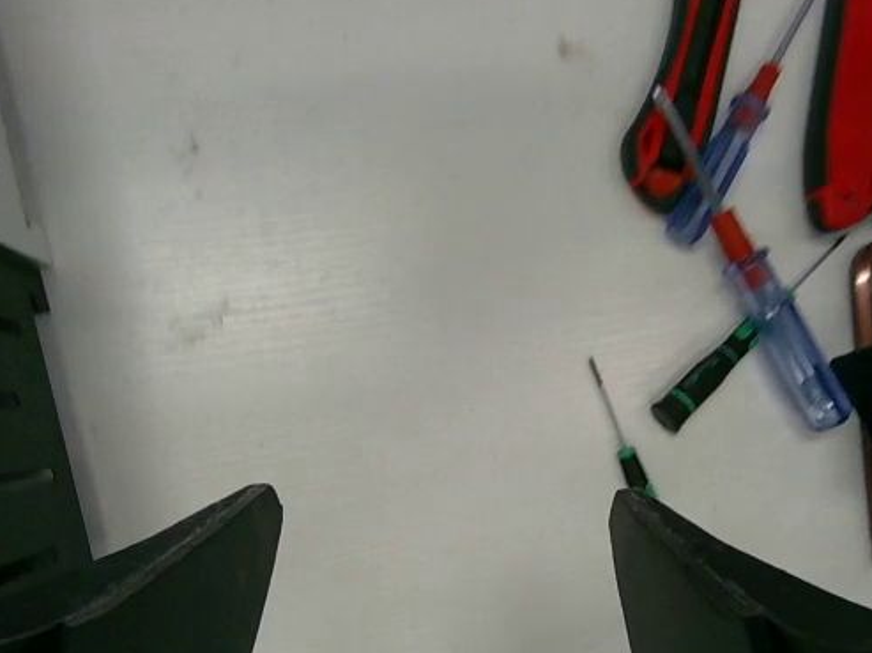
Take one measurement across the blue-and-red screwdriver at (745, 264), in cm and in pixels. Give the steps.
Actual span: about 18.1 cm
Opposite edges: (653, 98), (834, 425)
Span in the image = sqrt((834 - 653)^2 + (425 - 98)^2) = 374 px
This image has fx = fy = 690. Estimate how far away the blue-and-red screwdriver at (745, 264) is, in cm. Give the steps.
Distance = focal length * actual span / span in the image = 690 * 18.1 / 374 = 33.4 cm
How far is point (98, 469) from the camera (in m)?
0.318
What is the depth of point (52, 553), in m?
0.271
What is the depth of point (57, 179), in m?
0.316
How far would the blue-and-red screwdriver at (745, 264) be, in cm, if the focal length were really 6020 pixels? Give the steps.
Distance = focal length * actual span / span in the image = 6020 * 18.1 / 374 = 291.3 cm
